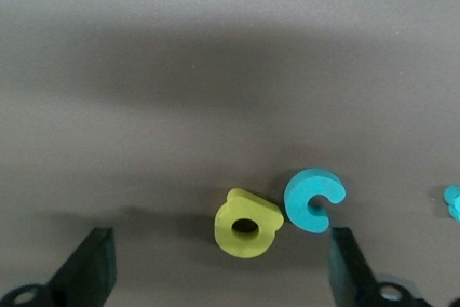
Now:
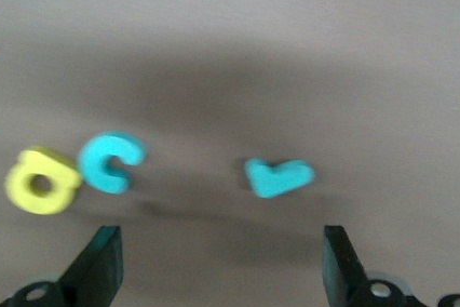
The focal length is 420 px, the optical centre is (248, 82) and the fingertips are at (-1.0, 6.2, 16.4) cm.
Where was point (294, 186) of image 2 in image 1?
out of view
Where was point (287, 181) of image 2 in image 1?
out of view
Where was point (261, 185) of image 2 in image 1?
out of view
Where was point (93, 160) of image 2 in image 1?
[299, 202]
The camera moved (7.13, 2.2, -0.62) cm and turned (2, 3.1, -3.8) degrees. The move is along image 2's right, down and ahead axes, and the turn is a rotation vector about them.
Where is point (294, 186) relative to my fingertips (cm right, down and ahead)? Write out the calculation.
Same point in image 1: out of view, so can't triangulate
Depth ≈ 18.4 cm
Right of the camera = (x − centre x) × depth / focal length = (294 − 248) × 18.4 / 420 = 2.0 cm
Down from the camera = (y − centre y) × depth / focal length = (186 − 82) × 18.4 / 420 = 4.6 cm
Offset = (right, down, depth) − fingertips = (2.0, 4.6, 18.4) − (-1.0, 6.2, 16.4) = (3.0, -1.6, 2.0) cm
Between the fingers? no
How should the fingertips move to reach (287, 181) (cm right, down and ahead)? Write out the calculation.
Same point in image 1: out of view, so can't triangulate
Depth ≈ 18.3 cm
Right of the camera = (x − centre x) × depth / focal length = (287 − 248) × 18.3 / 420 = 1.7 cm
Down from the camera = (y − centre y) × depth / focal length = (181 − 82) × 18.3 / 420 = 4.3 cm
Offset = (right, down, depth) − fingertips = (1.7, 4.3, 18.3) − (-1.0, 6.2, 16.4) = (2.7, -1.9, 1.9) cm
Between the fingers? no
